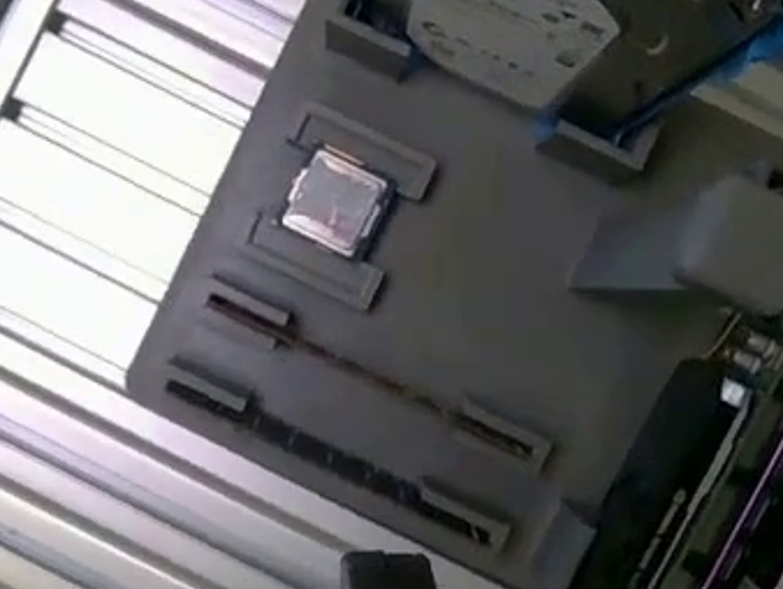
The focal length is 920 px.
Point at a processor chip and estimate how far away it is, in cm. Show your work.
Location: (337, 198)
Edge pixels: (295, 182), (378, 223)
Apparent size = sqrt((378 - 295)^2 + (223 - 182)^2) = 93 px
Actual size ≈ 3.6 cm
Depth = focal length * actual size / apparent size = 920 * 3.6 / 93 = 35.6 cm
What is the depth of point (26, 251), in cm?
37.2
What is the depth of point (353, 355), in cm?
36.4
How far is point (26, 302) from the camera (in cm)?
37.2
